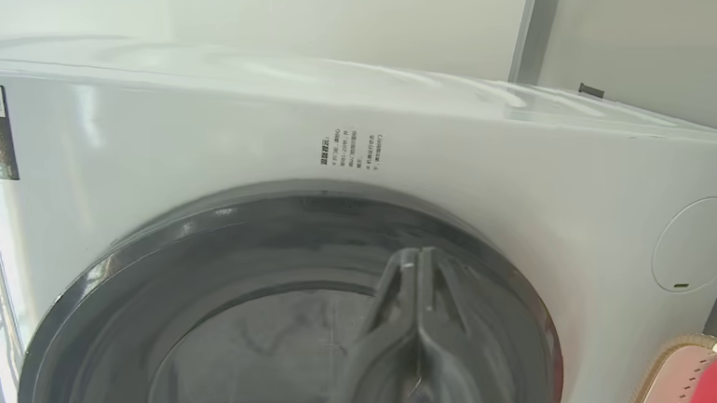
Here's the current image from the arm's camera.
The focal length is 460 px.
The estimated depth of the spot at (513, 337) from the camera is forty-two centimetres.
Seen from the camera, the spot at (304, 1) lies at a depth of ninety centimetres.
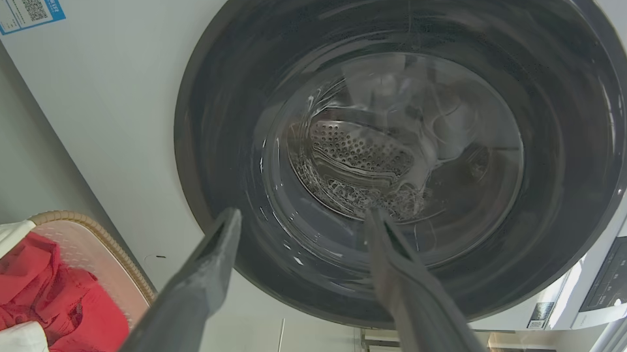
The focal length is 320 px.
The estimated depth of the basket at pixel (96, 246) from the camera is thirty-eight centimetres.
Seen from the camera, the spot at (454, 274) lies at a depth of forty-two centimetres.
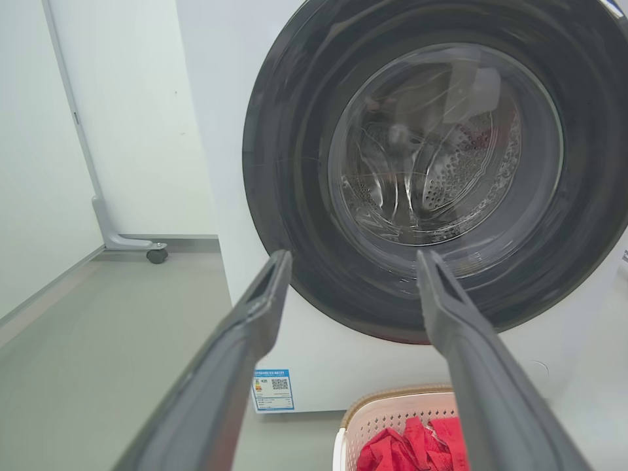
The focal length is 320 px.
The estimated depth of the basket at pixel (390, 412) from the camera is forty-eight centimetres.
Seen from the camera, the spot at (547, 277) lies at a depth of forty-one centimetres.
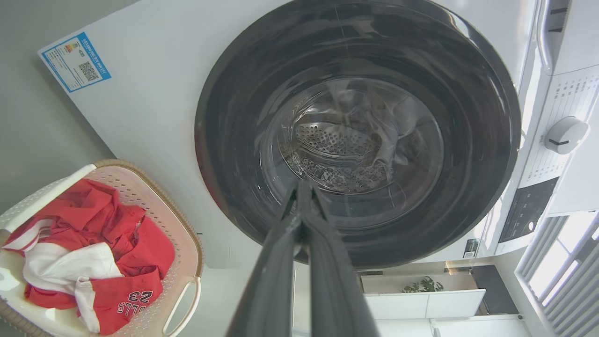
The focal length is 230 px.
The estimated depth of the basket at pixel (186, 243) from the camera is forty-six centimetres.
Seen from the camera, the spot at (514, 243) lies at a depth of forty-seven centimetres.
